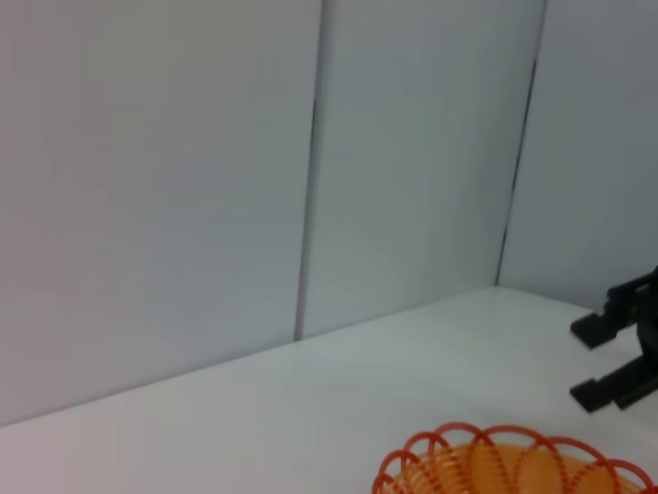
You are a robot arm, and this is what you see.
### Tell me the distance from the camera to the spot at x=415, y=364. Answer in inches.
Around 24.3 inches.

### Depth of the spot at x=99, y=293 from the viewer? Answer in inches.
Around 18.1 inches.

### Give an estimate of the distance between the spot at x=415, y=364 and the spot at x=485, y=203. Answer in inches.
Around 12.2 inches.

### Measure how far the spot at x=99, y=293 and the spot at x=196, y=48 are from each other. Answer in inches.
Around 6.8 inches.

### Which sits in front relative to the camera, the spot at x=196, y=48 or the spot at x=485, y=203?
The spot at x=196, y=48.

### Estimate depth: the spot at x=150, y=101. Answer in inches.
Around 17.7 inches.

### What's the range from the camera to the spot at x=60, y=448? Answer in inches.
Around 16.5 inches.

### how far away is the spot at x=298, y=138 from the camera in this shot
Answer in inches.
Around 22.2 inches.

